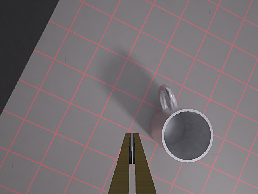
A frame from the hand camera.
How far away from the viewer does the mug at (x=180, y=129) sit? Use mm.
286 mm or so.
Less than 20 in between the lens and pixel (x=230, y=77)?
yes
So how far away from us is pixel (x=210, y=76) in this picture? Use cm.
Roughly 29.7 cm from the viewpoint.
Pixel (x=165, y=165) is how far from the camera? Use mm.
Roughly 286 mm from the viewpoint.
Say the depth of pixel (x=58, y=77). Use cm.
It's about 27.4 cm away.
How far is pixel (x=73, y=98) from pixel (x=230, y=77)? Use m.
Approximately 0.270 m.
